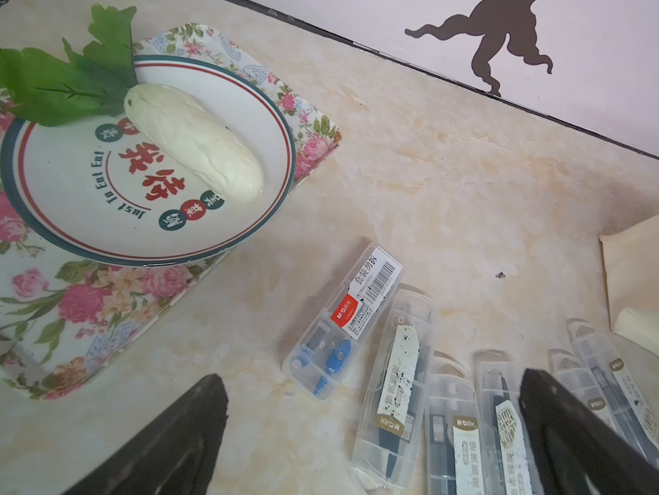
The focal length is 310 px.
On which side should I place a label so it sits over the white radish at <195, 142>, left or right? left
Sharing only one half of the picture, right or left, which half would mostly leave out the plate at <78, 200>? right
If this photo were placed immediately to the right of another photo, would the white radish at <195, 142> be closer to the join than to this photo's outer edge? yes
